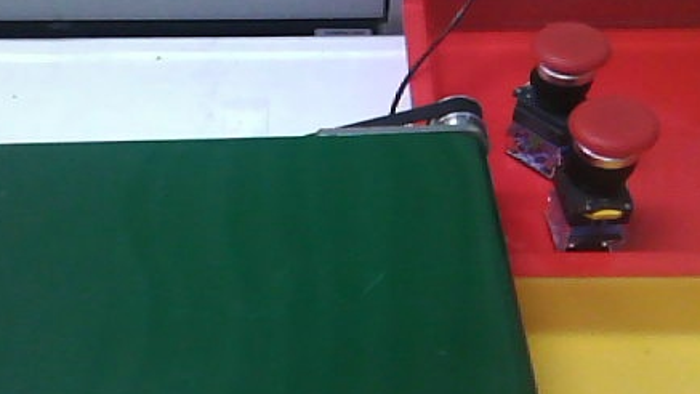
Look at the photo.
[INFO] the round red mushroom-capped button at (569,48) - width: 3.7 cm.
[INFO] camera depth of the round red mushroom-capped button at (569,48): 39.2 cm.
